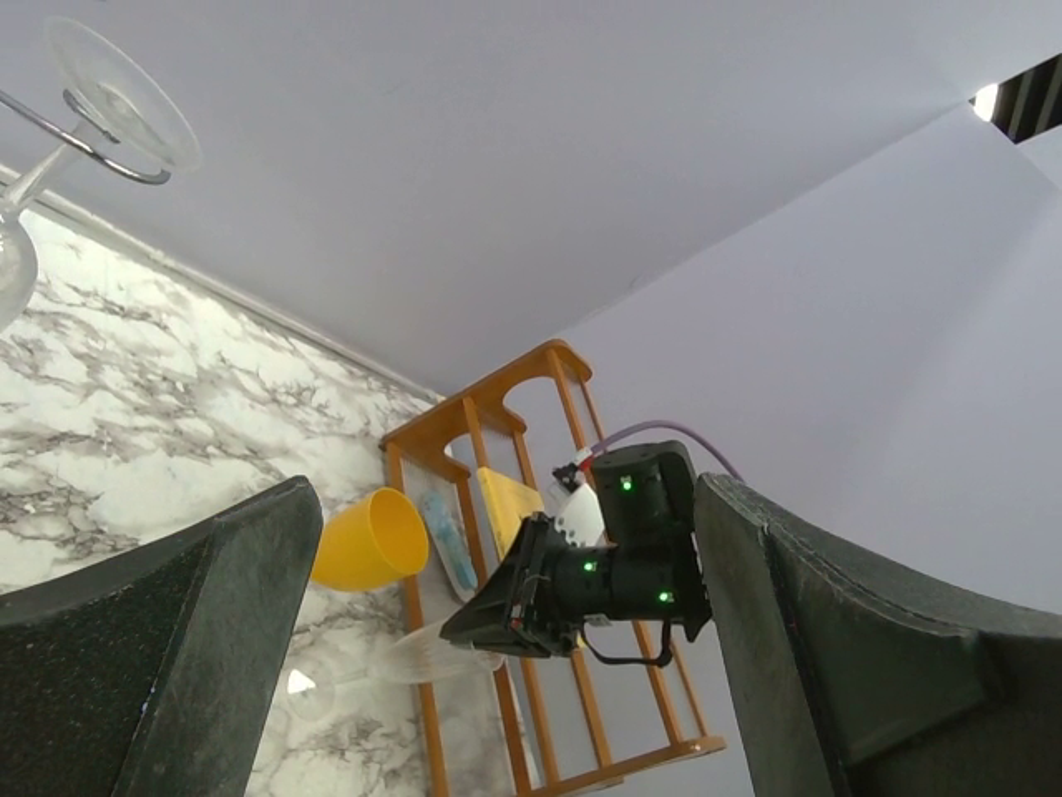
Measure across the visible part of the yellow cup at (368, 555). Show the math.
True size ~ 7.2 cm
Edge pixels: (351, 507), (379, 584)
Size in pixels = sqrt((379 - 351)**2 + (584 - 507)**2) = 82 px
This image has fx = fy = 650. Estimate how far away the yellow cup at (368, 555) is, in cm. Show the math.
Depth = focal length * true size / size in pixels = 650 * 7.2 / 82 = 57.1 cm
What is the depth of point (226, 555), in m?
0.104
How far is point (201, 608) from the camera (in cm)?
9.6
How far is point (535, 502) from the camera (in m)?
0.869
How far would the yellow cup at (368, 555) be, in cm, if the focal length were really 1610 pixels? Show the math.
Depth = focal length * true size / size in pixels = 1610 * 7.2 / 82 = 141.4 cm
